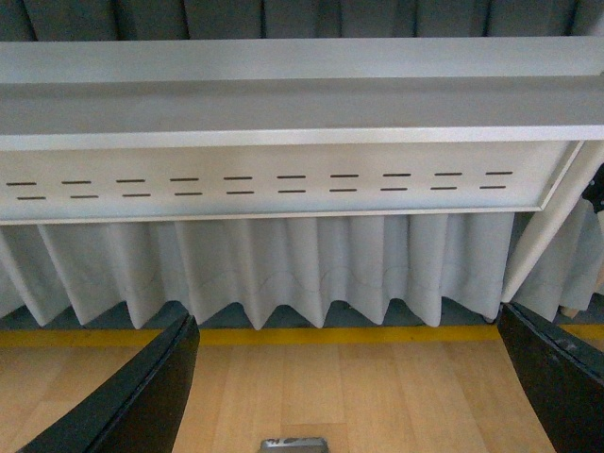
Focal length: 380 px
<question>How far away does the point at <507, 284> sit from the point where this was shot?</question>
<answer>71.0 centimetres</answer>
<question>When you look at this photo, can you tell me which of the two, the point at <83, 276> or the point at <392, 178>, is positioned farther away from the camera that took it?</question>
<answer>The point at <83, 276></answer>
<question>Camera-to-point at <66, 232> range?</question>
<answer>68.7 centimetres</answer>
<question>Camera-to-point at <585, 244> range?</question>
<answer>72.5 centimetres</answer>
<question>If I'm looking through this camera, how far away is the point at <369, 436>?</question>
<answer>65.4 centimetres</answer>
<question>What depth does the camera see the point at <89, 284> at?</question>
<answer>75.5 centimetres</answer>
